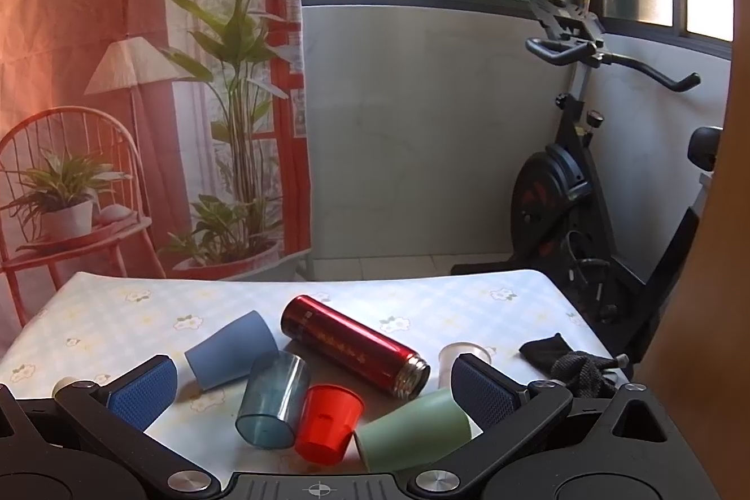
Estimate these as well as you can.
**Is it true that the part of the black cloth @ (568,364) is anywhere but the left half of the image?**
Yes

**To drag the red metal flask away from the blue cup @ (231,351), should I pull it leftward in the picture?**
No

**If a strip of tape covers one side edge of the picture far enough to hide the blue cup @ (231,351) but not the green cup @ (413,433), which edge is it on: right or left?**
Left

